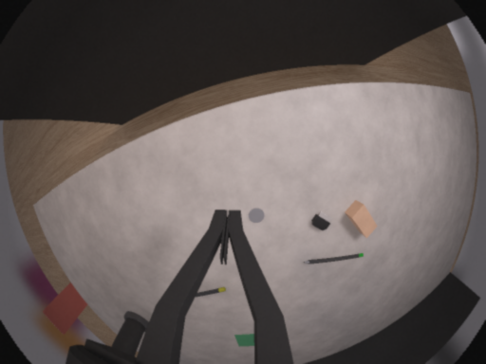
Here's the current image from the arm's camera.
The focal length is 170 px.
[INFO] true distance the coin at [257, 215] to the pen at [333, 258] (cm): 18.5
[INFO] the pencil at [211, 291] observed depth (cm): 29.8
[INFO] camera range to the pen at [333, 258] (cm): 28.4
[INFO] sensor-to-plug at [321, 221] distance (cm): 26.3
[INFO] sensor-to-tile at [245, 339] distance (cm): 35.5
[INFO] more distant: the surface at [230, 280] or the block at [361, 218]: surface at [230, 280]
